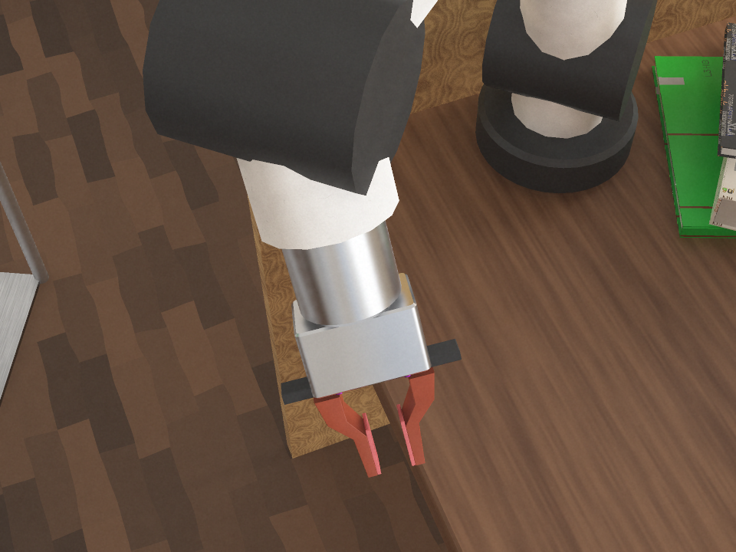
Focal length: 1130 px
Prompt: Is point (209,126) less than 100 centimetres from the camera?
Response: Yes.

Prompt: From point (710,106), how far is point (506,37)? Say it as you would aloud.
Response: Twenty centimetres.

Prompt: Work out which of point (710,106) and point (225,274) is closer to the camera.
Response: Point (710,106).

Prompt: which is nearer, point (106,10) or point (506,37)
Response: Point (506,37).

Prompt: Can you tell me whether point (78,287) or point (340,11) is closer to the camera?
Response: Point (340,11).

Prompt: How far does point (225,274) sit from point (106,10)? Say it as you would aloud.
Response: Fifty-seven centimetres.

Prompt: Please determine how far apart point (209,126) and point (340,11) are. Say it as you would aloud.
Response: Seven centimetres.

